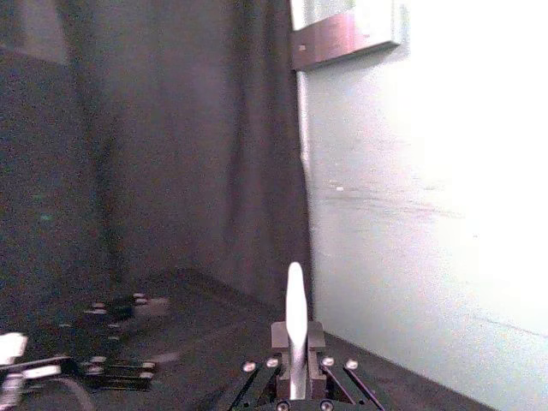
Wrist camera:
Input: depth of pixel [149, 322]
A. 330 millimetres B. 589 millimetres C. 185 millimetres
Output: B
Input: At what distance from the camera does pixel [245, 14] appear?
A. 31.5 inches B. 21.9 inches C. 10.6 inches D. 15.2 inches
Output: A
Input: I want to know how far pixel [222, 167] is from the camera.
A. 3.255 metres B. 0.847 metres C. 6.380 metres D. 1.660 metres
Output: B
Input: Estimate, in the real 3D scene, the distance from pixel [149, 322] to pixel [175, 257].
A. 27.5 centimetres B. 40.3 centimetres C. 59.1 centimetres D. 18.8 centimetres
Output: A
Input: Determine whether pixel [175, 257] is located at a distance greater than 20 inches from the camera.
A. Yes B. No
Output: A
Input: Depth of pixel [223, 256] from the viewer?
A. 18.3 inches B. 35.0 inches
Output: B
